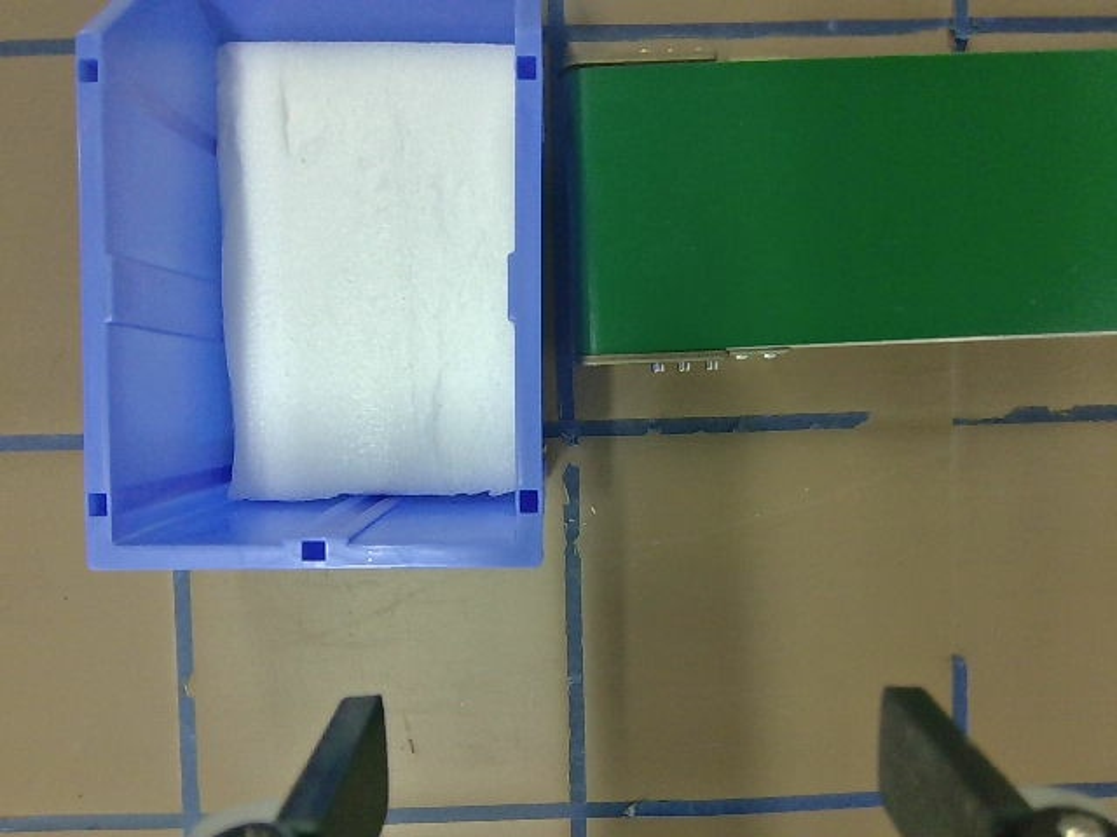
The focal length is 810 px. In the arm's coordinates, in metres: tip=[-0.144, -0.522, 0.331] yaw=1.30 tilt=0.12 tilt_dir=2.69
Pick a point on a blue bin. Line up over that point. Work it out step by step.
Blue bin: pixel (161, 510)
Spot straight below the gripper: (576, 518)
Error right in the picture ~ -0.206 m
Error up in the picture ~ 0.020 m
Picture right, in the arm's axes = (cos(yaw), sin(yaw)) = (cos(1.30), sin(1.30)) = (0.267, 0.964)
Picture up, in the arm's axes = (-sin(yaw), cos(yaw)) = (-0.964, 0.267)
Move = error right * picture right + error up * picture up = -0.206 * (0.267, 0.964) + 0.020 * (-0.964, 0.267) = (-0.074, -0.193) m
Goal = tip + move = (-0.144, -0.522) + (-0.074, -0.193) = (-0.218, -0.715) m
Distance to move = sqrt((-0.074)**2 + (-0.193)**2) = 0.207 m
Lined up before the move (within 0.02 m)? 0.207 >= 0.02, so no
